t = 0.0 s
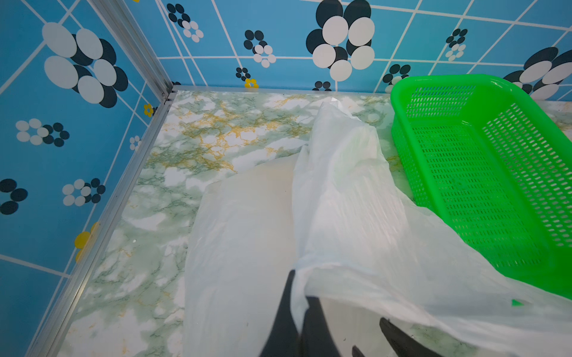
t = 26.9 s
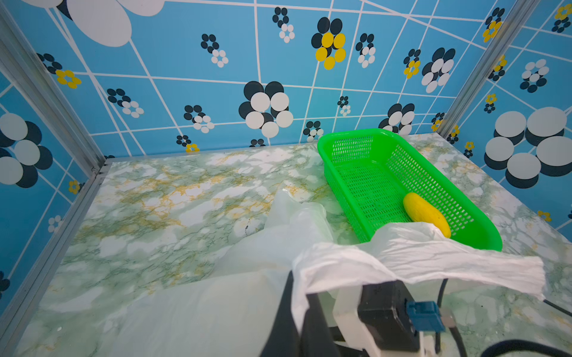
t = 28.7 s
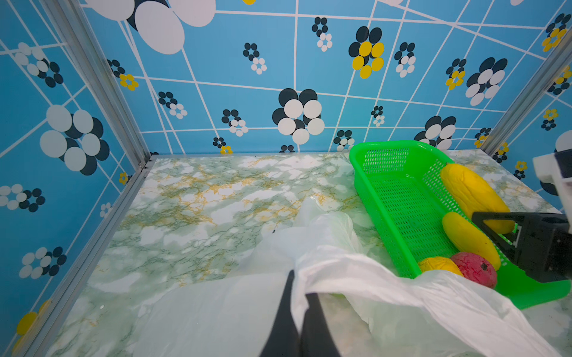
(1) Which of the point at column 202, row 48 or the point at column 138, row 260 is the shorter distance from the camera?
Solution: the point at column 138, row 260
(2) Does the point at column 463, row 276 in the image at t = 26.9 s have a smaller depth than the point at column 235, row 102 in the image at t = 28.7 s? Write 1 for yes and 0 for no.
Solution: 1
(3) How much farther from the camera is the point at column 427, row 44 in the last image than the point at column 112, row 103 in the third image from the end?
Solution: 10.3 cm
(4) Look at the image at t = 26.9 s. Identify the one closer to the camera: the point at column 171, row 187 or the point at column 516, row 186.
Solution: the point at column 171, row 187
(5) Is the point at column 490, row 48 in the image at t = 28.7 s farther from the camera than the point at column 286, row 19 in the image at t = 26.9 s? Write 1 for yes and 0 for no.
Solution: 1
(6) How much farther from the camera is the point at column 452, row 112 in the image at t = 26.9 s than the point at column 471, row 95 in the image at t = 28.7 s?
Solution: 15.2 cm
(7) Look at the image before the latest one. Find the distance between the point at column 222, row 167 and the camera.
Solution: approx. 55.0 cm
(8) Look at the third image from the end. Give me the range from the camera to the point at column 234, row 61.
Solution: approx. 49.5 cm
